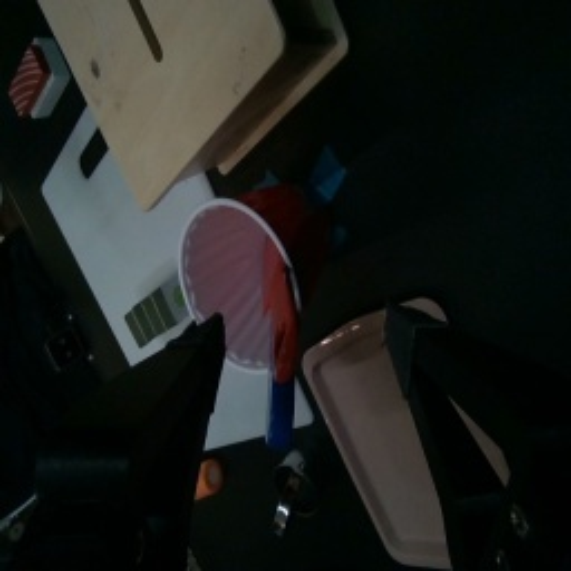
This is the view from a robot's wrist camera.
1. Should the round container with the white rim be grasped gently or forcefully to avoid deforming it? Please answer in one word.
Gently
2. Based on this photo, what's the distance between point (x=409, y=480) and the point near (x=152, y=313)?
12.6 inches
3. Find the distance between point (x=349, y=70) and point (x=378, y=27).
1.1 inches
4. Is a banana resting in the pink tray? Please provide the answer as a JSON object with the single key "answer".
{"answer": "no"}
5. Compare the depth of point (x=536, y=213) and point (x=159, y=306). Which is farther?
point (x=159, y=306)
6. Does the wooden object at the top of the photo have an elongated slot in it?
Yes, it does.
